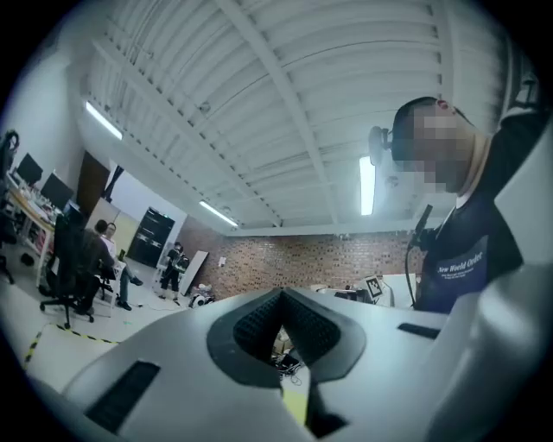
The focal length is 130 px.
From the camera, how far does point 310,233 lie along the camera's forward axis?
10.172 feet

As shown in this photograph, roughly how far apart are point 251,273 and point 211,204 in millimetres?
2325

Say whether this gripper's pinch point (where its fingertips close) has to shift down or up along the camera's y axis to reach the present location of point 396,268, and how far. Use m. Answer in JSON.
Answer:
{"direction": "down", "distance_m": 0.791}

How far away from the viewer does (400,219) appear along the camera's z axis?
224.6cm

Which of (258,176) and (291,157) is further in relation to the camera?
(258,176)

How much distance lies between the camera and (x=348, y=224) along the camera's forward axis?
2.733 meters

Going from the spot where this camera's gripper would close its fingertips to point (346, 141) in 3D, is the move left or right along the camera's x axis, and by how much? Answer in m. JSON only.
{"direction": "right", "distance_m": 0.858}

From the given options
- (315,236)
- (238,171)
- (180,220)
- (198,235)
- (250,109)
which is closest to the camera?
(250,109)

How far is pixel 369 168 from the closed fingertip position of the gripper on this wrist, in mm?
1662

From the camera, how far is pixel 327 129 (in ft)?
4.493

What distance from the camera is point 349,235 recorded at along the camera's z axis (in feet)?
8.589

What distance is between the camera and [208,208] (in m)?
2.867

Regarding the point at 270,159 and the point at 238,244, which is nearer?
the point at 270,159

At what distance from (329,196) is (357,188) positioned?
537 millimetres

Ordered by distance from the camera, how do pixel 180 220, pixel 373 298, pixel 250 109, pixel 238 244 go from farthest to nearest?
pixel 180 220, pixel 238 244, pixel 250 109, pixel 373 298

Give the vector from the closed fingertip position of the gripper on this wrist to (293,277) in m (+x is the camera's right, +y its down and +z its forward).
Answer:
(0.302, 1.181, 2.648)

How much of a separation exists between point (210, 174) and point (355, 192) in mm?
2903

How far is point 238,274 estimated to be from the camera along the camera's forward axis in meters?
3.533

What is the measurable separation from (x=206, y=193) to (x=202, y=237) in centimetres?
315.5

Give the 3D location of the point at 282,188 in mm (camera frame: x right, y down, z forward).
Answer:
(55, -656, 2516)

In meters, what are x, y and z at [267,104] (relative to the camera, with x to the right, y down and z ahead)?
(-0.139, -1.386, 1.222)

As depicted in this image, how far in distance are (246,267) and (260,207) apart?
1.755 m

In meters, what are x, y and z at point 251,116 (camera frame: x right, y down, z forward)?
(-0.362, -1.348, 1.391)

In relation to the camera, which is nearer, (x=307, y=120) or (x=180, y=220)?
(x=307, y=120)

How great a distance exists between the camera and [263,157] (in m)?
1.948

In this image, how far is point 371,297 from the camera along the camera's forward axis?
0.917 ft

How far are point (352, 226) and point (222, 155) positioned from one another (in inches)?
116.13
